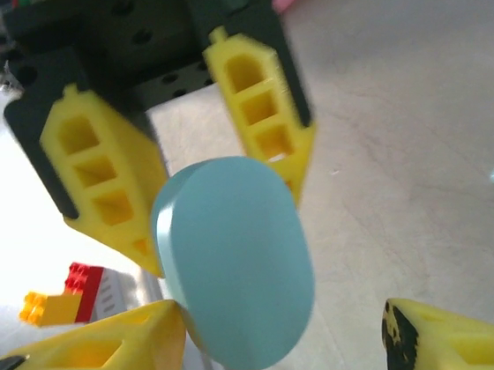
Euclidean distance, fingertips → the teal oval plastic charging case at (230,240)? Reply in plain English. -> Distance from the fingertips to the teal oval plastic charging case: 1.0 inches.
